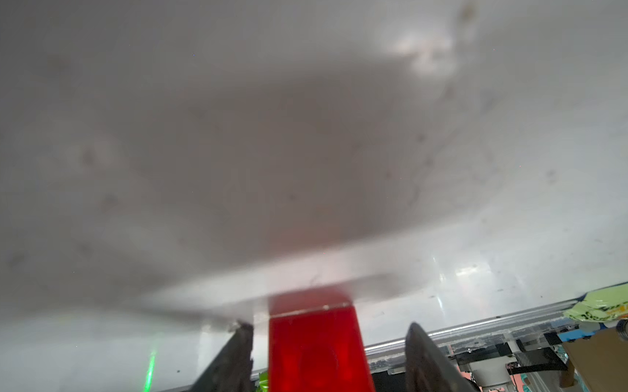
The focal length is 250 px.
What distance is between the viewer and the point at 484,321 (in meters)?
0.213

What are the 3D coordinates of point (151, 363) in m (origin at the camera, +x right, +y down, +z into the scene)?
(-0.079, 0.077, 0.124)

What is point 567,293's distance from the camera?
0.553ft

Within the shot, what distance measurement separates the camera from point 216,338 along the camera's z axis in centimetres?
10.5

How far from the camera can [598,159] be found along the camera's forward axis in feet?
0.137

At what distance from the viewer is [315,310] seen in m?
0.091

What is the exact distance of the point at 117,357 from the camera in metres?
0.105

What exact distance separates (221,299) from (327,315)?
1.54 inches

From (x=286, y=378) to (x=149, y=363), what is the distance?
0.089 metres

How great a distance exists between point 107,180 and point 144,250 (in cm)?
1.8

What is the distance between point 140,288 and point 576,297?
0.998 ft

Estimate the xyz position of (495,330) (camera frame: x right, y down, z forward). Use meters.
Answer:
(0.202, 0.140, 0.262)

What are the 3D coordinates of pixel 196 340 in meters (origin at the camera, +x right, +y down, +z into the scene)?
(-0.047, 0.054, 0.101)

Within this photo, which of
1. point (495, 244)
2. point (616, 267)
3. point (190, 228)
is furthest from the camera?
point (616, 267)

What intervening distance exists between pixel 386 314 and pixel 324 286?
64mm

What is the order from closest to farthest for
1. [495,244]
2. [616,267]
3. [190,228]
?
[190,228]
[495,244]
[616,267]

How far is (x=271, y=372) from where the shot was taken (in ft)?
0.255

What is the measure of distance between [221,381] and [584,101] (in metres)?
0.094

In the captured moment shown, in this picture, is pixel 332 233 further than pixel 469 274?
No

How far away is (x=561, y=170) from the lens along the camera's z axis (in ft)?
0.141

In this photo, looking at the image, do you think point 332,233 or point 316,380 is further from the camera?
point 316,380

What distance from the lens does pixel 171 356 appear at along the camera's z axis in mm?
119

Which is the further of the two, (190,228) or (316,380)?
(316,380)
